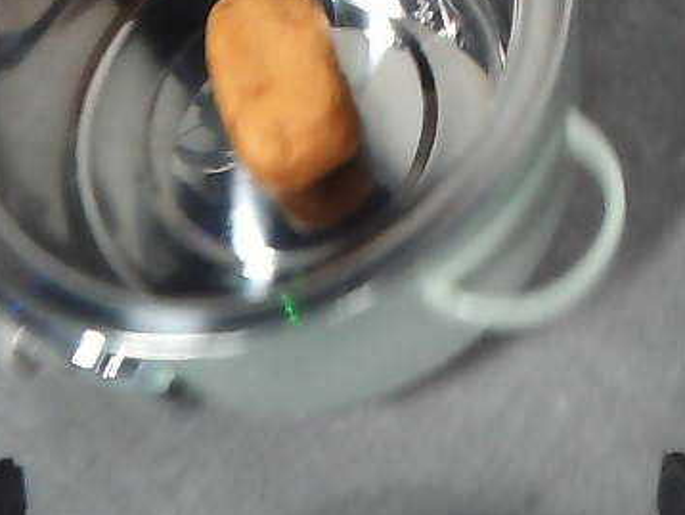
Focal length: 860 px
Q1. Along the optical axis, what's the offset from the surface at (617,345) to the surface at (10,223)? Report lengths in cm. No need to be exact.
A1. Around -6 centimeters

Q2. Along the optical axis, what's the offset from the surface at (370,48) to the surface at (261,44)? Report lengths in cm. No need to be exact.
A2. Around -6 centimeters

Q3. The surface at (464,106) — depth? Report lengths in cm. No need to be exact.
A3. Around 37 centimeters

